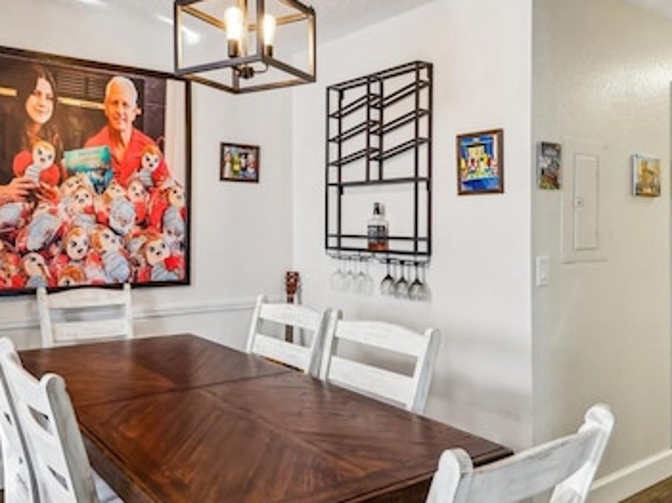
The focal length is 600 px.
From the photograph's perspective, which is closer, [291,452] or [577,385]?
[291,452]

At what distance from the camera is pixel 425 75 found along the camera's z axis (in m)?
2.99

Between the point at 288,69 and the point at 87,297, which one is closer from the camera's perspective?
the point at 288,69

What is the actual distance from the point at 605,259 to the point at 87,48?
2.70 m

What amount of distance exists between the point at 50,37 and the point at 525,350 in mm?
2610

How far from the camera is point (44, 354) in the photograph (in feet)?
7.20

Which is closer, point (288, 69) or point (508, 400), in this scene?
point (288, 69)

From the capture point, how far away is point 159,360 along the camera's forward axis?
7.25 feet

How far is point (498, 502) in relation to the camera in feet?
3.09

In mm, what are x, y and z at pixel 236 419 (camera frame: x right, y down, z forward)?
(-274, 452, 1618)

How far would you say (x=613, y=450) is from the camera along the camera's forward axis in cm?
302

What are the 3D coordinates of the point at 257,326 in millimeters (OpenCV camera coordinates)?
(-340, 312, 2526)

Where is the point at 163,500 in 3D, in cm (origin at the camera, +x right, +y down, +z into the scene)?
(-33, 48, 114)

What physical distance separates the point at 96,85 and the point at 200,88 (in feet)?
2.09

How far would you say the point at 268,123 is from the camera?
3675mm

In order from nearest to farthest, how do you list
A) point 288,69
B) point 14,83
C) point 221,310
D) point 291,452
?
1. point 291,452
2. point 288,69
3. point 14,83
4. point 221,310

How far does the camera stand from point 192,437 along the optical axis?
4.82 feet

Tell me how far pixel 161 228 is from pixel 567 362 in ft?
6.71

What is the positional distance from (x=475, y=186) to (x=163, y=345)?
154 cm

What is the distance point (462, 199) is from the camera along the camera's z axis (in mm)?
2884

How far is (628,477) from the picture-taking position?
3.11 meters

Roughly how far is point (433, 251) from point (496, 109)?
717 mm

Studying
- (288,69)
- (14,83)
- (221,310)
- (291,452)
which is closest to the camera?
(291,452)
